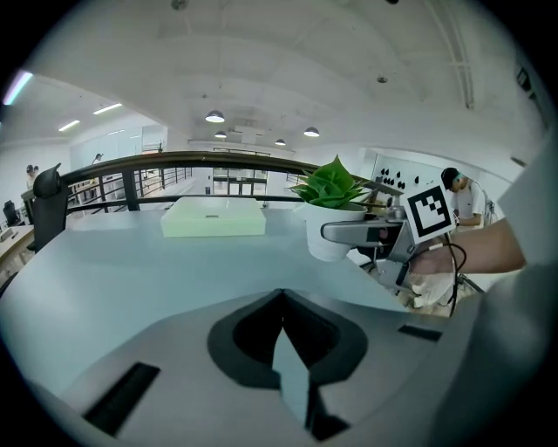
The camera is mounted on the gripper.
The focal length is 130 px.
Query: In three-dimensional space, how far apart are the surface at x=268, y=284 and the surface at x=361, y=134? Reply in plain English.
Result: The Euclidean distance from the surface at x=268, y=284 to the surface at x=361, y=134 measures 190.2in.
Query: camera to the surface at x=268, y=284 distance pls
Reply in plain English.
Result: The depth of the surface at x=268, y=284 is 9.9in.
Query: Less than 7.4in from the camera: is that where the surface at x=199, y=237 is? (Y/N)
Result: N.
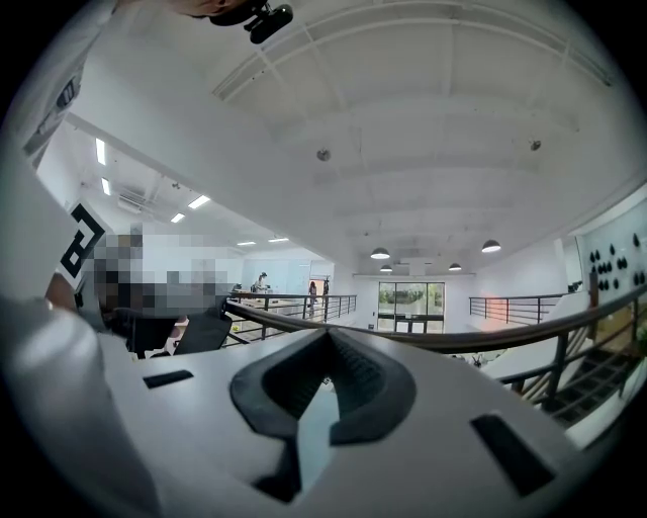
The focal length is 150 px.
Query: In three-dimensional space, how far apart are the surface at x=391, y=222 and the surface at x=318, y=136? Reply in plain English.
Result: The Euclidean distance from the surface at x=391, y=222 to the surface at x=318, y=136 measures 128.3in.
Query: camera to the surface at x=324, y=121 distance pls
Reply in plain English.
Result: The depth of the surface at x=324, y=121 is 77.4in.
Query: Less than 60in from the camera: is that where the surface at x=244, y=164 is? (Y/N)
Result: N.
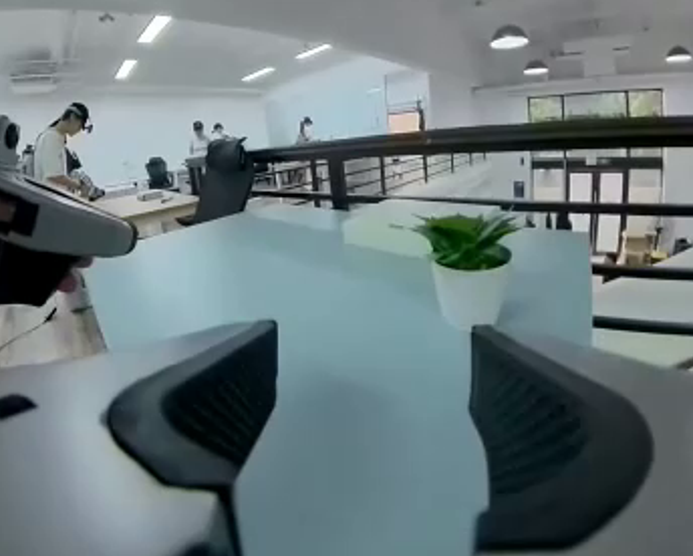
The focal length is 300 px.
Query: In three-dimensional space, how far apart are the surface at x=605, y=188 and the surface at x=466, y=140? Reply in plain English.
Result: The Euclidean distance from the surface at x=605, y=188 to the surface at x=466, y=140 measures 296.6in.
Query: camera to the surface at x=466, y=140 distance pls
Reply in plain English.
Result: The depth of the surface at x=466, y=140 is 29.4in.
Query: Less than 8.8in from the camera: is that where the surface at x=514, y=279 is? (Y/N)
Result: N.
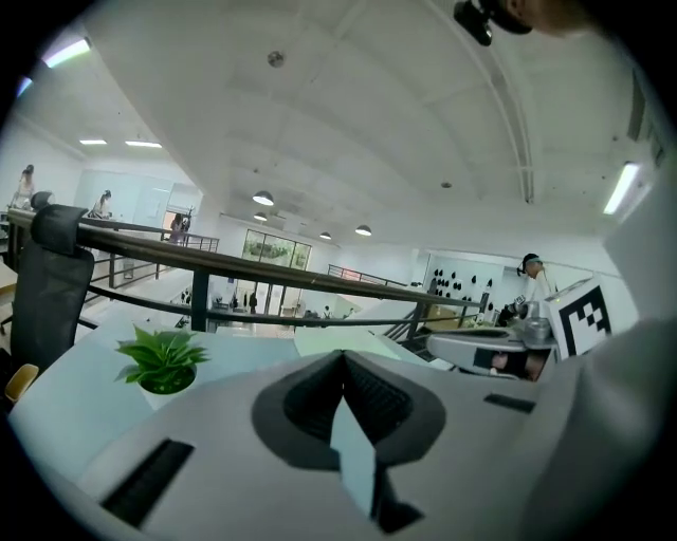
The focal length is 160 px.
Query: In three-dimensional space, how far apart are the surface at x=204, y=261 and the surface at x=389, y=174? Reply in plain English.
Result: The Euclidean distance from the surface at x=204, y=261 to the surface at x=389, y=174 measures 165.9in.
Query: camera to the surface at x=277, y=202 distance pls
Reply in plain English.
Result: The depth of the surface at x=277, y=202 is 236.6in.
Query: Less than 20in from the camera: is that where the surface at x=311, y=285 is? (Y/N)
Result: N.
